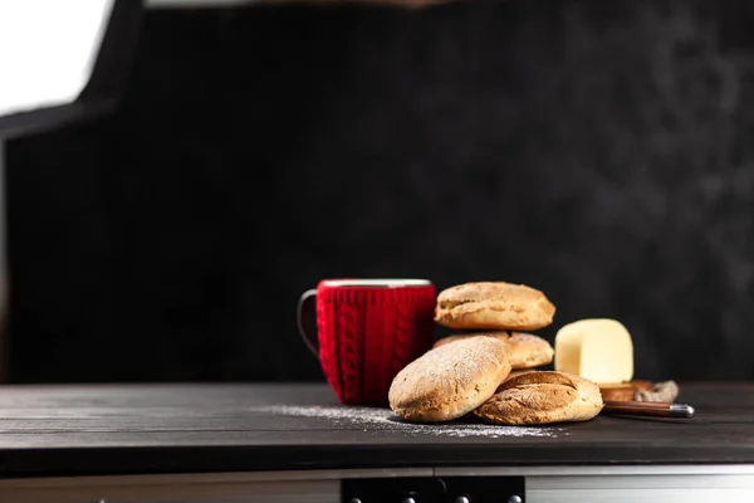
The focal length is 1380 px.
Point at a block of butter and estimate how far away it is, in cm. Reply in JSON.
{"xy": [596, 351], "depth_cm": 113.2}
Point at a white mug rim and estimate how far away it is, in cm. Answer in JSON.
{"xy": [377, 282], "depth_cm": 114.1}
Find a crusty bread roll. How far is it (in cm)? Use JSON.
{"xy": [543, 400], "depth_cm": 100.6}
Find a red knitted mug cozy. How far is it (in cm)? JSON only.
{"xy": [371, 336], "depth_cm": 111.6}
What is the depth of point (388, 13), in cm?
143.8
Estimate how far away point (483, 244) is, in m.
1.458
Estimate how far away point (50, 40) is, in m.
1.402
